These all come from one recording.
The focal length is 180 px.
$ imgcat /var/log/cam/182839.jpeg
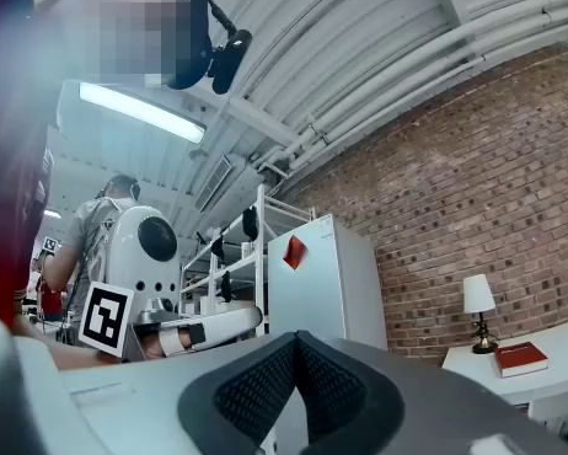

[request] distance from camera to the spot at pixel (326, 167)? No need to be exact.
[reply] 75 inches.
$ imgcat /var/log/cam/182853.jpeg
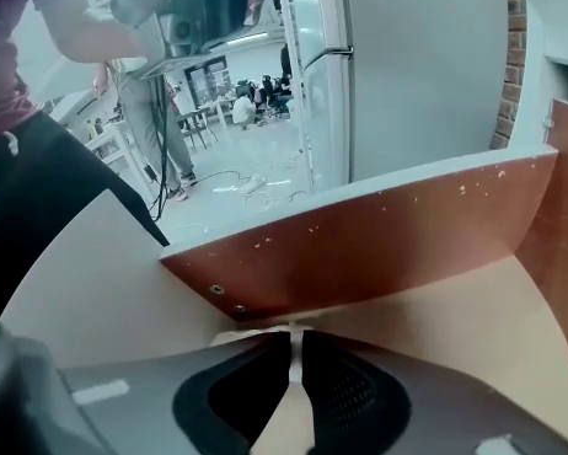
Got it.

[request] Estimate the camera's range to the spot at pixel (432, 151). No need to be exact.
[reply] 16 inches.
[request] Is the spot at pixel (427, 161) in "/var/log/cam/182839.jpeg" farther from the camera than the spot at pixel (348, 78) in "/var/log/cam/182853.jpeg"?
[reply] Yes.
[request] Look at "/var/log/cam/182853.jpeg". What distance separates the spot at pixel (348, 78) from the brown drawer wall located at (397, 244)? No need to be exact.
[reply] 15 inches.
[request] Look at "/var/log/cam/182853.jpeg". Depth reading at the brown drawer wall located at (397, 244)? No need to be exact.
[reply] 4 inches.
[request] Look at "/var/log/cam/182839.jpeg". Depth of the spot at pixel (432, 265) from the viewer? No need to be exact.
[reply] 36 inches.
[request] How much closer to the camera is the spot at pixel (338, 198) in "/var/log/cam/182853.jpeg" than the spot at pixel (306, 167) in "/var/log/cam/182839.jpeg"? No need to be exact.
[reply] 80 inches.
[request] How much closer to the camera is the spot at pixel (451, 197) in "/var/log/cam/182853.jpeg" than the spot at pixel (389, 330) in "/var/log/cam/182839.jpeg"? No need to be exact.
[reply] 37 inches.
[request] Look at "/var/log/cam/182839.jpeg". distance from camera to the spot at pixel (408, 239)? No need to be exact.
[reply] 43 inches.
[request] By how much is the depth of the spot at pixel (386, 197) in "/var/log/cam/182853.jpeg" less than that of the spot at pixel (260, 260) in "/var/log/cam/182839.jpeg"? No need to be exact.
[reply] 45 inches.
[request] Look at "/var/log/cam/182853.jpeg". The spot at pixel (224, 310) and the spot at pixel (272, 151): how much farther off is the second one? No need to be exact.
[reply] 72 inches.
